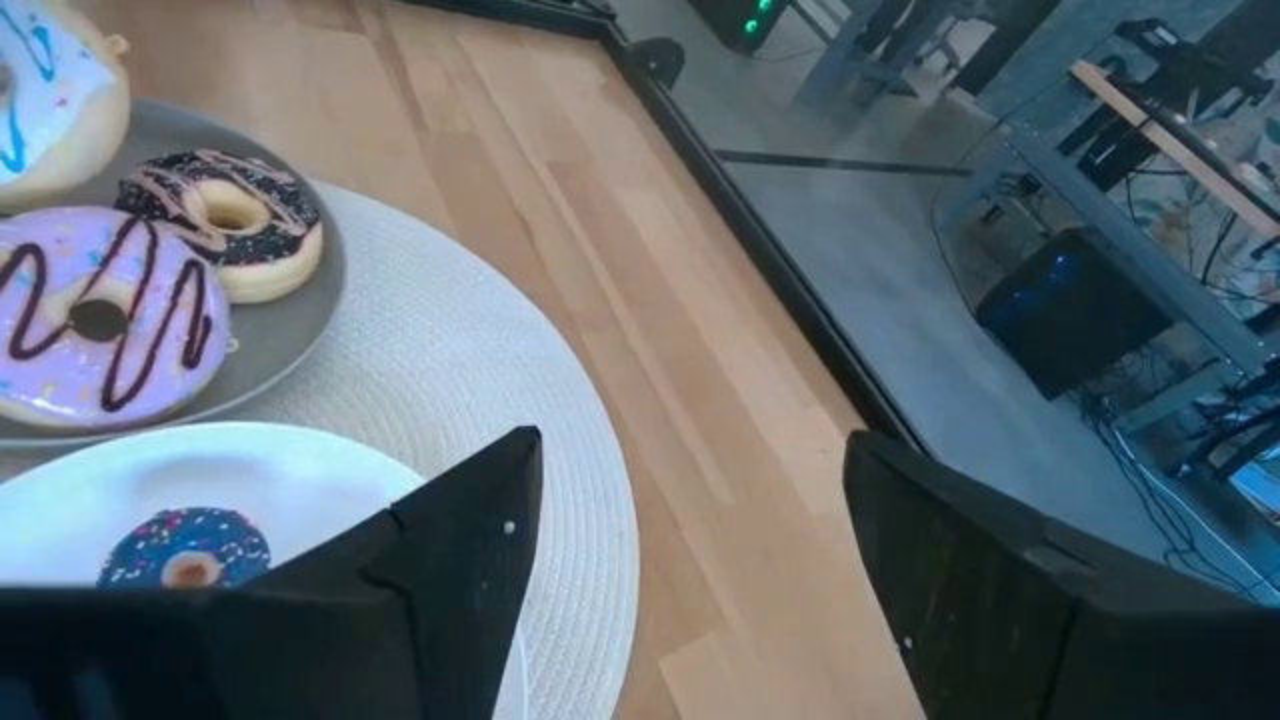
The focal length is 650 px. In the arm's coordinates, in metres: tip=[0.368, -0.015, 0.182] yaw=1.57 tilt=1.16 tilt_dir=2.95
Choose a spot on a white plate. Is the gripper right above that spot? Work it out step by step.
White plate: at (263, 481)
Where the gripper would land: below the image
Gap right in the image ≈ -0.093 m
Gap up in the image ≈ 0.076 m
Image right, in the arm's axes = (cos(yaw), sin(yaw)) = (cos(1.57), sin(1.57)) = (0.001, 1.000)
Image up, in the arm's axes = (-sin(yaw), cos(yaw)) = (-1.000, 0.001)
Move = gap right × image right + gap up × image up = -0.093 × (0.001, 1.000) + 0.076 × (-1.000, 0.001) = (-0.076, -0.093) m
Goal = tip + move = (0.368, -0.015) + (-0.076, -0.093) = (0.292, -0.108) m
Distance to move = √((-0.076)² + (-0.093)²) = 0.120 m
Lined up (within 0.02 m)? 0.120 ≥ 0.02, so no
